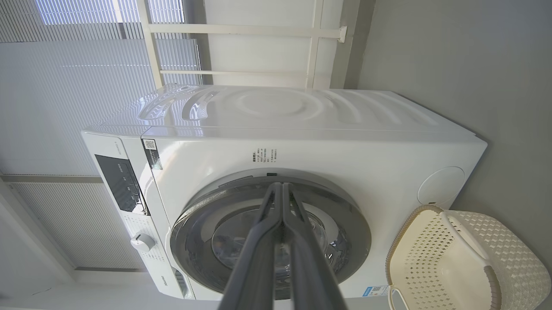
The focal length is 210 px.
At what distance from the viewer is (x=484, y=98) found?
1.394 ft

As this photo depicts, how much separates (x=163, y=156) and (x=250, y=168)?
0.160 m

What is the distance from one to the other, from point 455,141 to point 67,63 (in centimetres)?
155.3

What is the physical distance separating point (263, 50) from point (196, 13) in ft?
1.134

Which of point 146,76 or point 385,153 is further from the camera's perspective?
point 146,76

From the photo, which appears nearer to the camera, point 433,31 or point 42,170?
point 433,31

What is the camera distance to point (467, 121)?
1.513ft

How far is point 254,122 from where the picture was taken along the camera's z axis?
0.429 m

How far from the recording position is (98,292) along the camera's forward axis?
5.002ft

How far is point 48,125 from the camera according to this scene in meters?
1.123

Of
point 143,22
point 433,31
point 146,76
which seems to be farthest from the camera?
point 146,76

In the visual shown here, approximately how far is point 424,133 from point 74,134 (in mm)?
1623

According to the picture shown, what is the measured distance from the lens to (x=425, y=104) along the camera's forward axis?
0.588 m

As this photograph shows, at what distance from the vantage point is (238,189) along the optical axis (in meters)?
0.374

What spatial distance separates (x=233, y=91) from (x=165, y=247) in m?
0.450

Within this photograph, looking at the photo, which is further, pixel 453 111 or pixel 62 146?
pixel 62 146

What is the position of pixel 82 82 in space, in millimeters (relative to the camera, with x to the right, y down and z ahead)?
(-984, -372, 1029)

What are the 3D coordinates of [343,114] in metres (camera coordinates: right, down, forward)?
(0.153, -0.092, 0.482)

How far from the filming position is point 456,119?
488mm

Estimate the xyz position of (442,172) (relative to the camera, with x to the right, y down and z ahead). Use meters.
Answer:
(0.337, 0.036, 0.421)

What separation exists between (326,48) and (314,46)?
0.093 metres

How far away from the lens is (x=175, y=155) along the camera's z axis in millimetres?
381

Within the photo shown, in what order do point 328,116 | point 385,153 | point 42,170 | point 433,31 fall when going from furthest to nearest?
point 42,170
point 433,31
point 328,116
point 385,153
